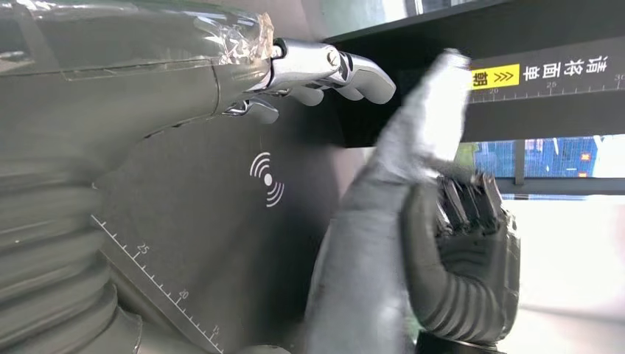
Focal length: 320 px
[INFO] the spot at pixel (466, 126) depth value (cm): 37.5
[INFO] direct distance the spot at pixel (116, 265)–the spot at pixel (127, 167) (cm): 6.3
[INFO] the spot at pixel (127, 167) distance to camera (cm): 20.0
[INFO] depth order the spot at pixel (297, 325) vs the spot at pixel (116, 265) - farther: spot at pixel (297, 325)
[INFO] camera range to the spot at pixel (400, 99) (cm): 38.9
